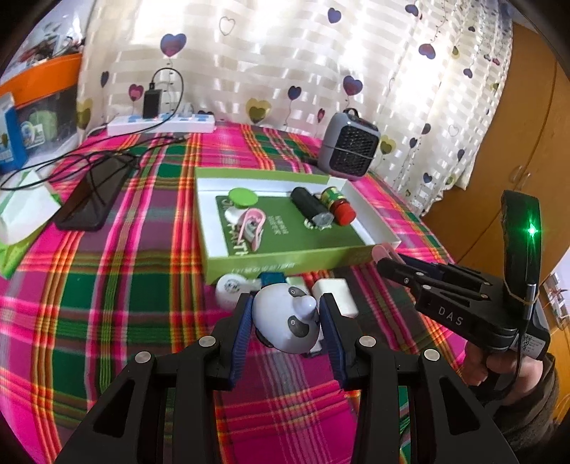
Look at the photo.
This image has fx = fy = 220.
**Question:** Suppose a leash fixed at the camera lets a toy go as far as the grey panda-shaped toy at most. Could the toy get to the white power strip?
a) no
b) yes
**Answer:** a

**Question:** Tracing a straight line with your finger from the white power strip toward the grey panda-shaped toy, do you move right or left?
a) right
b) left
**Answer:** a

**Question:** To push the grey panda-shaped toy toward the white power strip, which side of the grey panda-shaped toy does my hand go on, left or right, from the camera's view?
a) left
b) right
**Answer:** b

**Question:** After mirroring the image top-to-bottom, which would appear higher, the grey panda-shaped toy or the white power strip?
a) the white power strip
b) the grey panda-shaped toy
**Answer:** b

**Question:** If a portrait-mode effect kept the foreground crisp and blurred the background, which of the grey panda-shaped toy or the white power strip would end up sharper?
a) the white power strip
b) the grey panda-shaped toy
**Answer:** b

